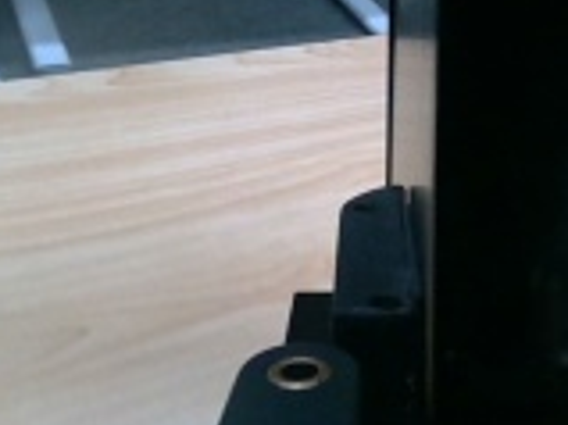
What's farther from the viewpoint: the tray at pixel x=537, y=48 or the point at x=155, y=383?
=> The point at x=155, y=383.
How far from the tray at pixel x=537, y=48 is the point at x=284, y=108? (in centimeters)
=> 37.6 centimeters.
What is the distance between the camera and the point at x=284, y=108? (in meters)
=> 0.423 meters.
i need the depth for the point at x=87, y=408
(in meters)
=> 0.275 meters.
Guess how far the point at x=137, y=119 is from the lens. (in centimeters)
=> 40.2 centimeters.
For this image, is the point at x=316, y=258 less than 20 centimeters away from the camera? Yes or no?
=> No.
